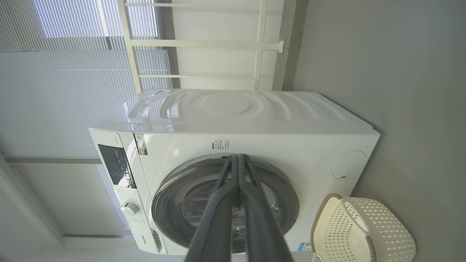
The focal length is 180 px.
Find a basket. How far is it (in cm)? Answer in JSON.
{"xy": [382, 244], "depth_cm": 36.0}
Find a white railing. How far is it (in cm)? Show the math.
Location: (259, 46)
Edge pixels: (126, 46), (283, 42)
Size in pixels = √((283 - 126)² + (46 - 42)²) = 157 px
Real size ≈ 90.3 cm
Depth = focal length · real size / size in pixels = 180 · 90.3 / 157 = 103.5 cm
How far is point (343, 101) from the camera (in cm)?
64.9
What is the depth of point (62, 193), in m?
1.685
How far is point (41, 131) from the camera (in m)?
1.372
